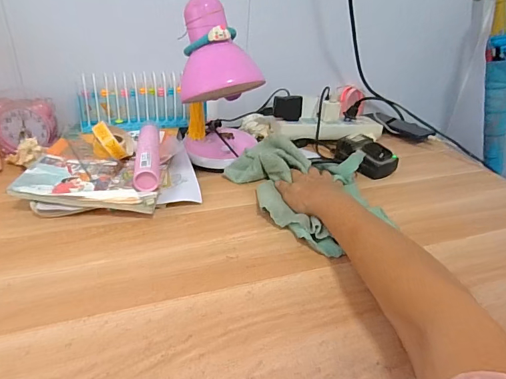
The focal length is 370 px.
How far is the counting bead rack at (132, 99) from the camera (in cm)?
66.9
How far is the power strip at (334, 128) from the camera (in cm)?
75.9
